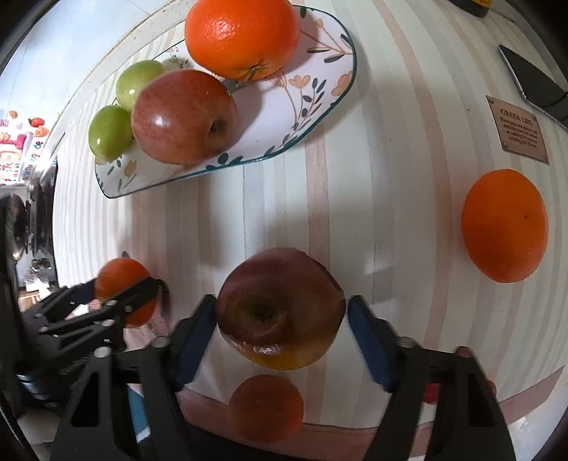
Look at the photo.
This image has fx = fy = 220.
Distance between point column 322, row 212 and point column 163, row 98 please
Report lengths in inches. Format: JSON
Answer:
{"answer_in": 4.6}
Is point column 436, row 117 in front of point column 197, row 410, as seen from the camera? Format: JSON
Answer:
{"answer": true}
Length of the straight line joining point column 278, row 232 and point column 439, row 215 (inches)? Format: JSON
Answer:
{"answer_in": 4.2}
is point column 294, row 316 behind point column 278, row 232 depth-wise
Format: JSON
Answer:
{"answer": false}
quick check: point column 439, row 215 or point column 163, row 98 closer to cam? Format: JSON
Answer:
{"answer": "point column 163, row 98"}
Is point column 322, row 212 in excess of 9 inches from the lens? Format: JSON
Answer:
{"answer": false}
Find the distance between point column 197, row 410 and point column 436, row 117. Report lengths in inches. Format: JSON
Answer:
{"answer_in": 14.2}
